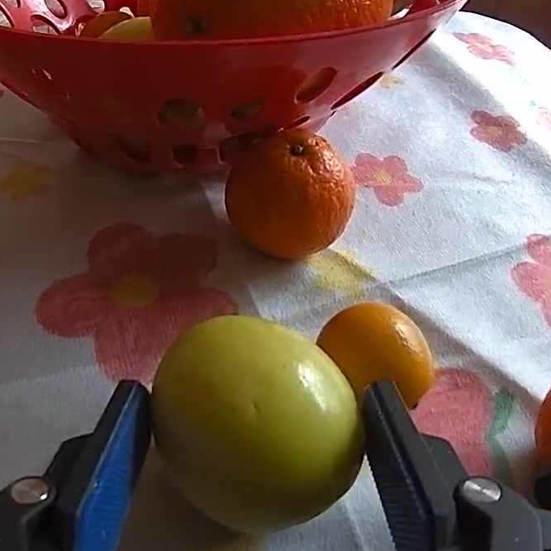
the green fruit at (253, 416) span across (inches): 1.8
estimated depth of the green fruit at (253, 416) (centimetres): 9.9
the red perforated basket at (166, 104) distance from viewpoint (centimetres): 13.9
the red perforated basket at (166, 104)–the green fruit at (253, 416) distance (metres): 0.090
